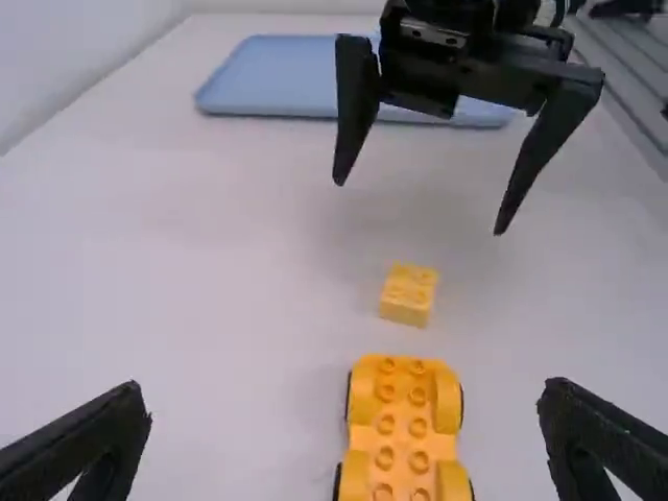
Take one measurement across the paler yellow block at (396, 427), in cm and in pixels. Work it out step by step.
True size ≈ 5.5 cm
Endpoints: (348, 427), (459, 427)
Size in pixels = 459 − 348 = 111 px
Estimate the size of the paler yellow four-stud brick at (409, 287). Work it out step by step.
True size ≈ 4.0 cm
Endpoints: (401, 323), (415, 265)
Size in pixels = √((415 − 401)² + (323 − 265)²) = 60 px
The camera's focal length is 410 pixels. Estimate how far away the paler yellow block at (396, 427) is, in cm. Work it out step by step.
Distance = focal length × true size ÷ size in pixels = 410 × 5.5 ÷ 111 = 20.3 cm
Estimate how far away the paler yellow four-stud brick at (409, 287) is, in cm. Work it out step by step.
Distance = focal length × true size ÷ size in pixels = 410 × 4.0 ÷ 60 = 27.3 cm
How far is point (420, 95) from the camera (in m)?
0.252
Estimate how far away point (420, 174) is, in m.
0.394
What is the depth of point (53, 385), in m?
0.239
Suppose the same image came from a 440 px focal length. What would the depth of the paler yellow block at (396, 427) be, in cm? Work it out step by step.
Distance = focal length × true size ÷ size in pixels = 440 × 5.5 ÷ 111 = 21.8 cm
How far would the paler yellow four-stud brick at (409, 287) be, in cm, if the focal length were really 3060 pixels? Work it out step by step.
Distance = focal length × true size ÷ size in pixels = 3060 × 4.0 ÷ 60 = 204.0 cm
